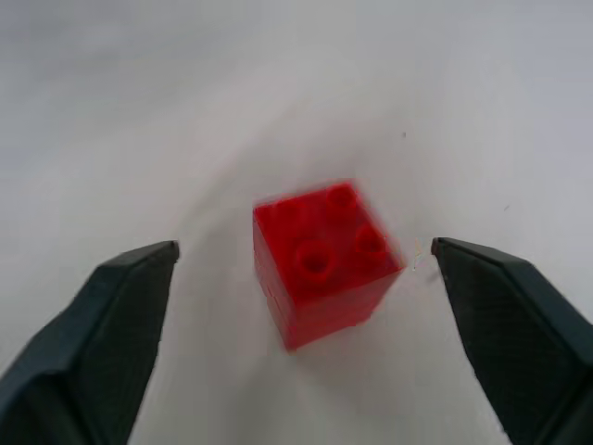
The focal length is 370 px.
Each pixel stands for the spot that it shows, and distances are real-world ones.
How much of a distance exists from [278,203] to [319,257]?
0.071 ft

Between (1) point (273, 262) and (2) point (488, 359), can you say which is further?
(1) point (273, 262)

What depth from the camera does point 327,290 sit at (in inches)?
3.75

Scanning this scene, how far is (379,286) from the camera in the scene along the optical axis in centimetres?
10.3

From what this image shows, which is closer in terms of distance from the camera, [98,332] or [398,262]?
[98,332]

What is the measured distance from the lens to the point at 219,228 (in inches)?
5.70

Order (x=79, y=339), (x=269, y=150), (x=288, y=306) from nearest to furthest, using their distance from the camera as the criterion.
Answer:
1. (x=79, y=339)
2. (x=288, y=306)
3. (x=269, y=150)

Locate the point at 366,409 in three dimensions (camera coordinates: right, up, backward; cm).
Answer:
(2.3, -5.7, -10.9)

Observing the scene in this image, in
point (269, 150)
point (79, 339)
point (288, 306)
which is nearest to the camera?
point (79, 339)

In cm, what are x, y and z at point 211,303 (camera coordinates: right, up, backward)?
(-2.7, -2.9, -12.6)

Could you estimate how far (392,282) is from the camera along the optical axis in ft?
0.348

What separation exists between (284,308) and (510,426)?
58 millimetres

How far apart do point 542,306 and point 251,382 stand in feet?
0.277

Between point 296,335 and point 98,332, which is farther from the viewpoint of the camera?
point 296,335

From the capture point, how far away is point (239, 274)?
13.3cm

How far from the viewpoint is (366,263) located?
0.100 m

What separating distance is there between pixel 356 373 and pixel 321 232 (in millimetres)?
49

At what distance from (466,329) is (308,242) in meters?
0.045

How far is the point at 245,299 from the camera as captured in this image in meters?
0.129

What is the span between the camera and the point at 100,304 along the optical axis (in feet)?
0.208

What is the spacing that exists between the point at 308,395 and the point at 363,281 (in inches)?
1.75

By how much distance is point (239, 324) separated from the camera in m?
0.125

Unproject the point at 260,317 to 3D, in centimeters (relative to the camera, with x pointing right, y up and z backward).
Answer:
(-1.0, -3.4, -12.7)
